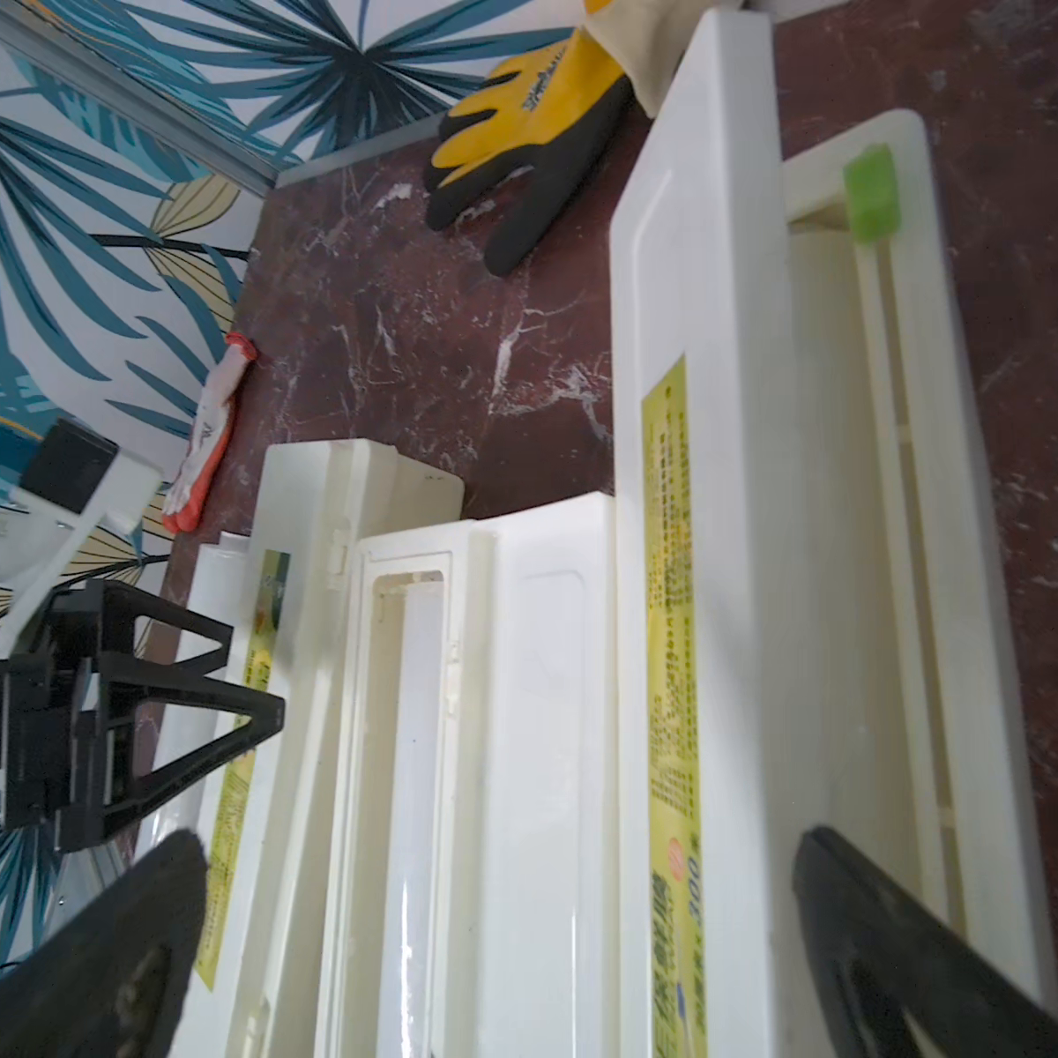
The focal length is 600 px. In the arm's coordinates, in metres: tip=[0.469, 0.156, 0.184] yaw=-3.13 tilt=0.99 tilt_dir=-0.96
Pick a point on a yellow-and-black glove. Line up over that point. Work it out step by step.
Yellow-and-black glove: pixel (524, 121)
Going straight down, the gripper lands at: (666, 816)
Offset right in the image ≈ -0.095 m
Offset up in the image ≈ 0.331 m
Image right, in the arm's axes = (cos(yaw), sin(yaw)) = (cos(-3.13), sin(-3.13)) = (-1.000, -0.012)
Image up, in the arm's axes = (-sin(yaw), cos(yaw)) = (0.012, -1.000)
Move = offset right * image right + offset up * image up = -0.095 * (-1.000, -0.012) + 0.331 * (0.012, -1.000) = (0.099, -0.330) m
Target = tip + move = (0.469, 0.156) + (0.099, -0.330) = (0.568, -0.174) m
Distance to move = sqrt(0.099^2 + (-0.330)^2) = 0.345 m
Already lined up (within 0.02 m)? 0.345 >= 0.02, so no
